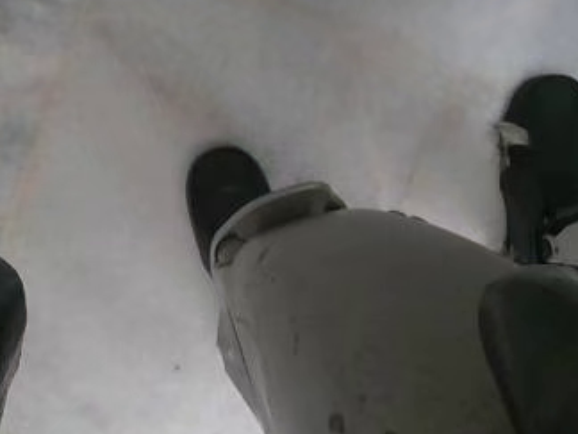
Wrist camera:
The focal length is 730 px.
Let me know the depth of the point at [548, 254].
Around 545mm.
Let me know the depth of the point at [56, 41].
Around 546mm.
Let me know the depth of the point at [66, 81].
Around 548mm.
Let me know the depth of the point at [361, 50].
Around 580mm.
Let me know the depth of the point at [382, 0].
Around 580mm.
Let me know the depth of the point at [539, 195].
Around 563mm.
